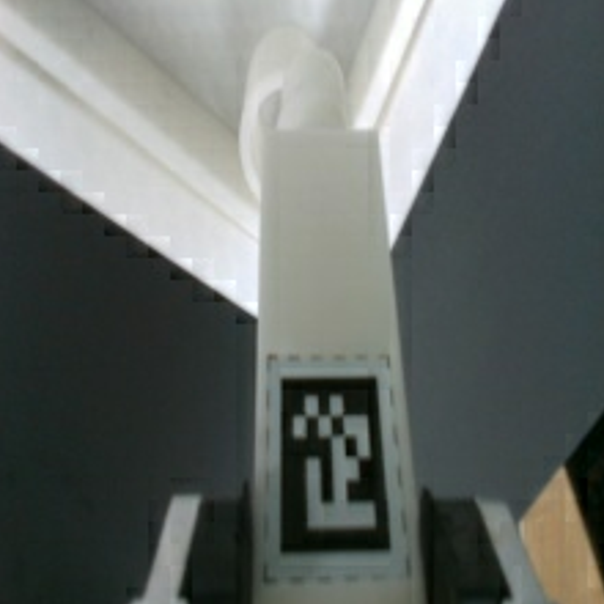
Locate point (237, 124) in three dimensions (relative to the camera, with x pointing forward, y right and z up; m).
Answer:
(0.181, -0.027, 0.042)

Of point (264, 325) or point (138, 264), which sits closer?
point (264, 325)

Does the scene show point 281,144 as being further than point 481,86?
No

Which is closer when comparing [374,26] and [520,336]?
[374,26]

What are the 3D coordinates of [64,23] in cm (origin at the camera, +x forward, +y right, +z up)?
(15.2, -8.3, 5.5)

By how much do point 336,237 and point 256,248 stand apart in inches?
3.33

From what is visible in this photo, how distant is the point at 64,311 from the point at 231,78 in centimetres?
11.8

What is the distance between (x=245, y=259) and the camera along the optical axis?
174mm

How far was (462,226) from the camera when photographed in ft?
0.673

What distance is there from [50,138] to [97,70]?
0.075ft

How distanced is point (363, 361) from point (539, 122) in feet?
0.473

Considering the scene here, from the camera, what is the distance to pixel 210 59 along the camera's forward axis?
0.172 metres

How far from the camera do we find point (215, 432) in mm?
255

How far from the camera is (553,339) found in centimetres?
23.1

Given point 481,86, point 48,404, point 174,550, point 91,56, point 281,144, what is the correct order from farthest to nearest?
1. point 48,404
2. point 481,86
3. point 91,56
4. point 281,144
5. point 174,550

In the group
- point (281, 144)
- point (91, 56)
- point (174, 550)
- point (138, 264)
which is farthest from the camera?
point (138, 264)

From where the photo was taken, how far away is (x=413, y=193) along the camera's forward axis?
16.2cm

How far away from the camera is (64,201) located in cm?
20.0

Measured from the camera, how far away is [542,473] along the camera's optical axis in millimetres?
271

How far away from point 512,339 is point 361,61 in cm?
12.8

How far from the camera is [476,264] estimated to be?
0.698 ft

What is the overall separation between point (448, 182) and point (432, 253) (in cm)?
2.3

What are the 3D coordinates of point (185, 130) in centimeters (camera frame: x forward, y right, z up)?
(16.3, -4.4, 3.6)
